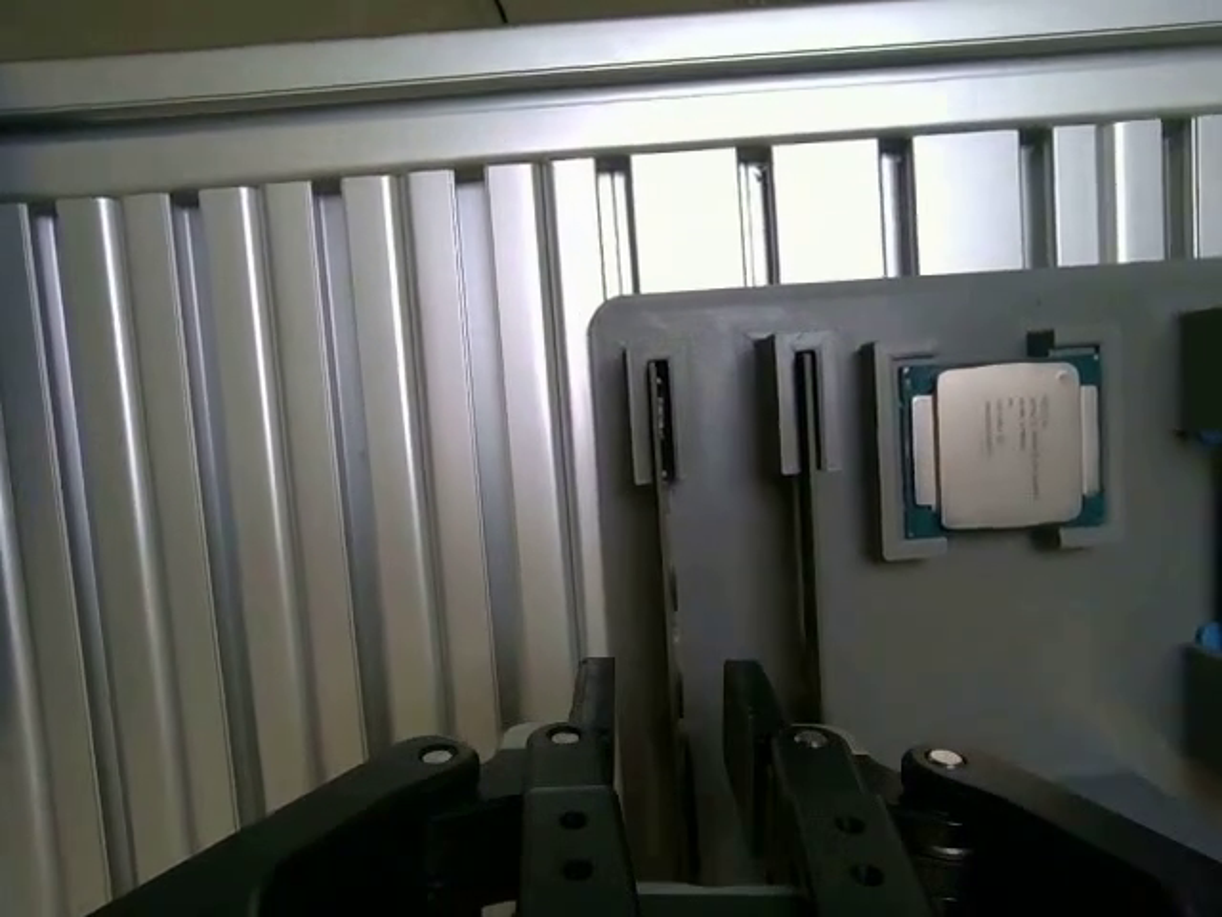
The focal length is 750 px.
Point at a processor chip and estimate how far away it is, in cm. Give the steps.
Position in the image: (1007, 421)
Edge pixels: (1006, 363), (1012, 525)
Apparent size = sqrt((1012 - 1006)**2 + (525 - 363)**2) = 162 px
True size ~ 4.2 cm
Depth = focal length * true size / apparent size = 750 * 4.2 / 162 = 19.4 cm
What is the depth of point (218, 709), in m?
0.22
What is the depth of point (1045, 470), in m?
0.19
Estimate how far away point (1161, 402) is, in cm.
20.6
